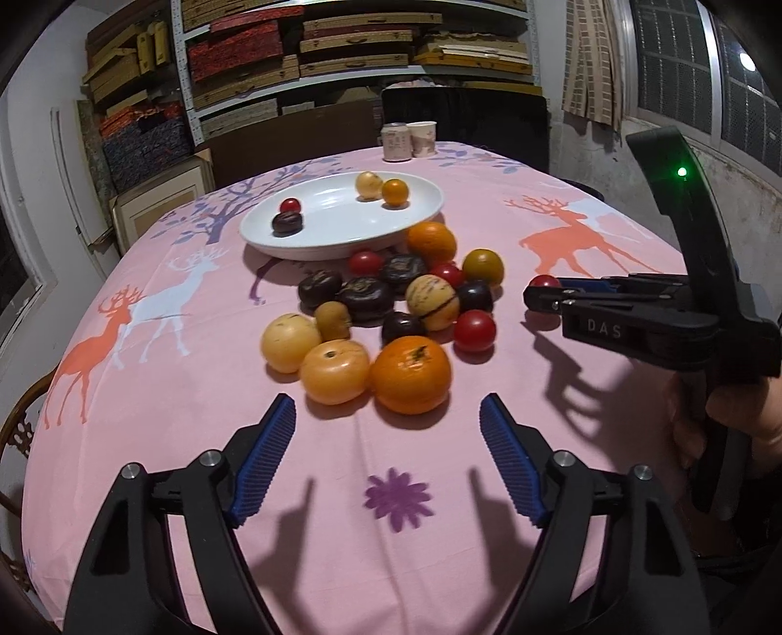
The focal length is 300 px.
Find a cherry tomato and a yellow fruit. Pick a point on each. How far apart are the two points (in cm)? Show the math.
Cherry tomato: at (476, 329), depth: about 19.0 cm
Yellow fruit: at (430, 296), depth: about 19.9 cm
Offset in the image plane: about 3.7 cm
Depth offset = 19.9 - 19.0 = 0.9 cm
Straight-line distance = sqrt(offset in the image plane^2 + depth offset^2) = sqrt(3.7^2 + 0.9^2) = 3.8 cm
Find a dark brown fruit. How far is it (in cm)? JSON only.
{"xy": [367, 298], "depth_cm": 22.8}
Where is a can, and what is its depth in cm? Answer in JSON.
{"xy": [397, 148], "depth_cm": 59.6}
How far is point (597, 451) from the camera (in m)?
0.131
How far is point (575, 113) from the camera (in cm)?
105.7
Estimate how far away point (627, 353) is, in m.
0.099
